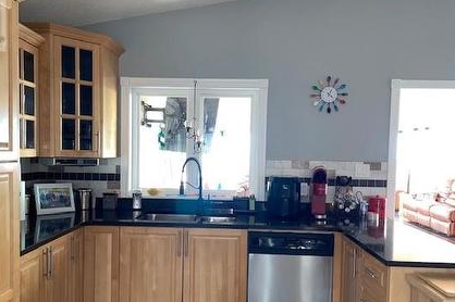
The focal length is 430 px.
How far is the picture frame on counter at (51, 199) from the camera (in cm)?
343.9
